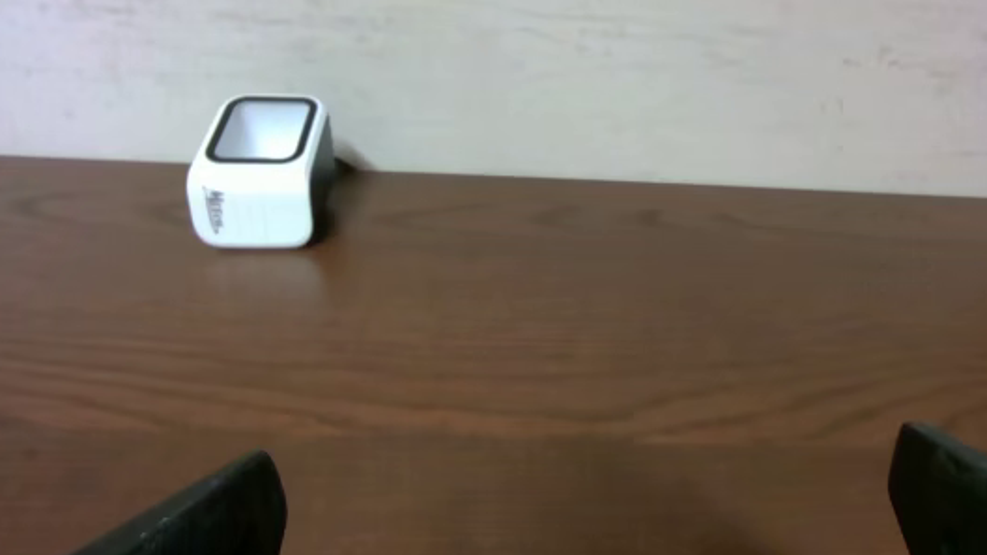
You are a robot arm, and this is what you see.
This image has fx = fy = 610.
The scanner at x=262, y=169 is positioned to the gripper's left.
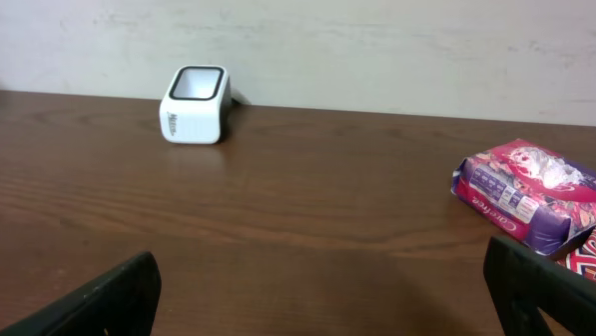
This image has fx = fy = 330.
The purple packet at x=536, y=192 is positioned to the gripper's right.
